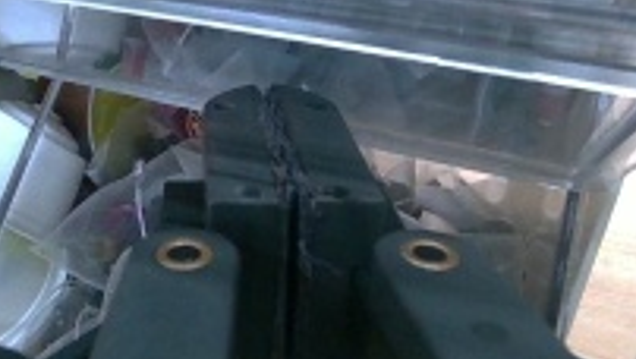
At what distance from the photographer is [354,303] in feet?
0.27

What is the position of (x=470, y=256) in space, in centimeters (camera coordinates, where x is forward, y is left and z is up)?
(7.7, -1.6, -0.8)

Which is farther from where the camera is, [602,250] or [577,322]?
[602,250]

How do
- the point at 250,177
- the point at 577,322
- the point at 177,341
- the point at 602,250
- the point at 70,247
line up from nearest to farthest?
the point at 177,341, the point at 250,177, the point at 70,247, the point at 577,322, the point at 602,250

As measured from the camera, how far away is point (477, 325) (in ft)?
0.22

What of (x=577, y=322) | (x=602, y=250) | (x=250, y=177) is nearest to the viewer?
(x=250, y=177)

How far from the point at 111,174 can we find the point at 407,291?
14.6cm

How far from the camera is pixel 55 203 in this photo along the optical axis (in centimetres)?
18.8

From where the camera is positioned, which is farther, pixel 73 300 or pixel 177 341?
pixel 73 300

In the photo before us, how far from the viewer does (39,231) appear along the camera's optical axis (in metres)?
0.18

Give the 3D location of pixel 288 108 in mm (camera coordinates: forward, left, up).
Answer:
(106, 5, 11)

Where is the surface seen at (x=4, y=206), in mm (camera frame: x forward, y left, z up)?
(171, 83, -8)

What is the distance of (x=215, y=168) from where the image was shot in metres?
0.09

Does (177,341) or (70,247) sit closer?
(177,341)

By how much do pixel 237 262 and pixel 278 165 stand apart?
0.071 feet

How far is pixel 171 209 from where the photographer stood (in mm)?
90

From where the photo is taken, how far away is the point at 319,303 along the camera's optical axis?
82mm

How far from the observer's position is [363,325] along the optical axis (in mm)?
81

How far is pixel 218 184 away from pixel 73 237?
4.76 inches

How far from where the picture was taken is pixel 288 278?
0.09 metres

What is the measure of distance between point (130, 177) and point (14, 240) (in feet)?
0.12

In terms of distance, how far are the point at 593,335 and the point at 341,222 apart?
0.671ft
